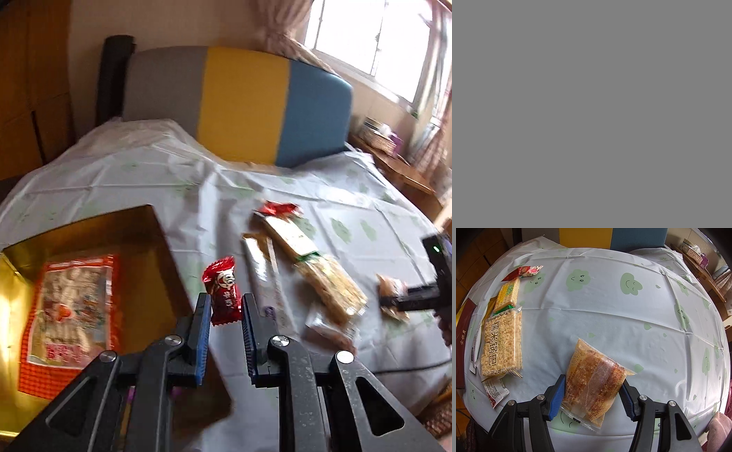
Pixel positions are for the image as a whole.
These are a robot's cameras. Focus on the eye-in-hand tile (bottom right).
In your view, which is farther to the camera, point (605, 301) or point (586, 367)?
point (605, 301)

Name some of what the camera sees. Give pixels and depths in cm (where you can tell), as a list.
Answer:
- side table [705,275]
- brown crumbly snack pack [594,379]: 9.9 cm
- small white packet [496,392]
- smaller yellow pack [507,294]
- long rice-cracker pack [502,345]: 10.5 cm

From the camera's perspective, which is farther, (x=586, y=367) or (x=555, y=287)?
(x=555, y=287)

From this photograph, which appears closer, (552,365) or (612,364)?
(612,364)

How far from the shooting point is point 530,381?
117mm

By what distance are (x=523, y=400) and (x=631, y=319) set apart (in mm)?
190

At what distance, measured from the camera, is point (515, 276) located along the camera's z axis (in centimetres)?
14.3

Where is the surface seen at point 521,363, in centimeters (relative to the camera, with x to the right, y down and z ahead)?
(-9.3, 2.0, 11.7)

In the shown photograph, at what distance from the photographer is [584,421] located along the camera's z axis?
0.096 m

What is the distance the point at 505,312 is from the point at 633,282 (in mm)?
230

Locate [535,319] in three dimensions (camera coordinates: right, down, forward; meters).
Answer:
(-0.083, -0.043, 0.140)

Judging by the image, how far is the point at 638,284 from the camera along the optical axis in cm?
16.3

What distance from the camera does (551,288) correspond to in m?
0.156

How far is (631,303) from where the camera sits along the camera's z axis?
0.150 meters

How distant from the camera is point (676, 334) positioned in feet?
0.452

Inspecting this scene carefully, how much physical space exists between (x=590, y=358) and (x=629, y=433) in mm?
114

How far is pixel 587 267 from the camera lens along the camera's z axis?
172 mm

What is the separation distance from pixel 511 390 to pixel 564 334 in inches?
4.51
